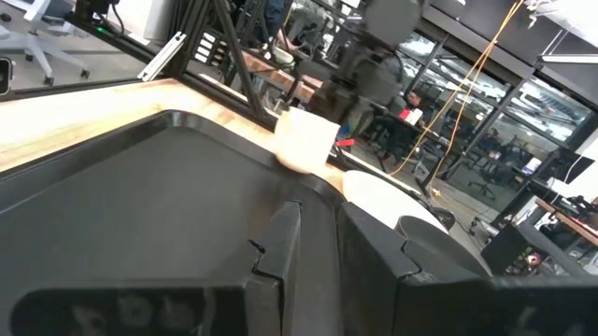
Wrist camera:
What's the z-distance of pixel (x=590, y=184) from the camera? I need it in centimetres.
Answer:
336.9 centimetres.
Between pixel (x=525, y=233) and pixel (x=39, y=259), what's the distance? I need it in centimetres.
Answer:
408.9 centimetres.
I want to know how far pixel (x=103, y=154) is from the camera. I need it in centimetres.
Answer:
34.4 centimetres.
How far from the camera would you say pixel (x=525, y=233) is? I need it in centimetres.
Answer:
325.4 centimetres.
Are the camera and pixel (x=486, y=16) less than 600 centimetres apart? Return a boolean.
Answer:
True
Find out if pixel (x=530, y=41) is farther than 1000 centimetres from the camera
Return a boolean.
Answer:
False
